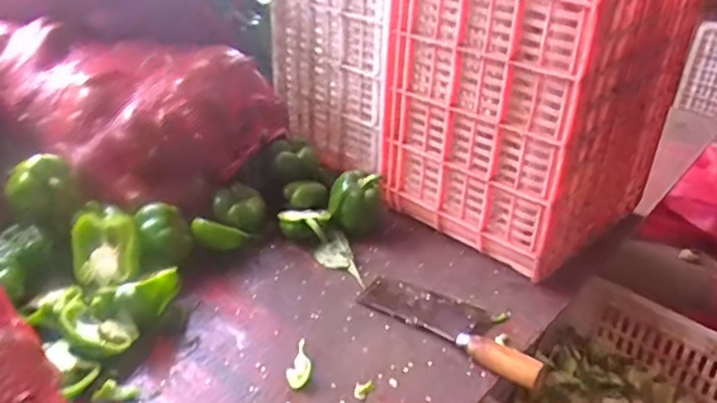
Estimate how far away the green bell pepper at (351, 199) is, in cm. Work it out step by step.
Edge pixels: (354, 170), (354, 235)
Physical size ≈ 9.7 cm
Size in the image = 235 − 170 = 65 px
Focal length ≈ 610 px
Distance from the camera = focal length × physical size ÷ size in the image = 610 × 9.7 ÷ 65 = 91.0 cm
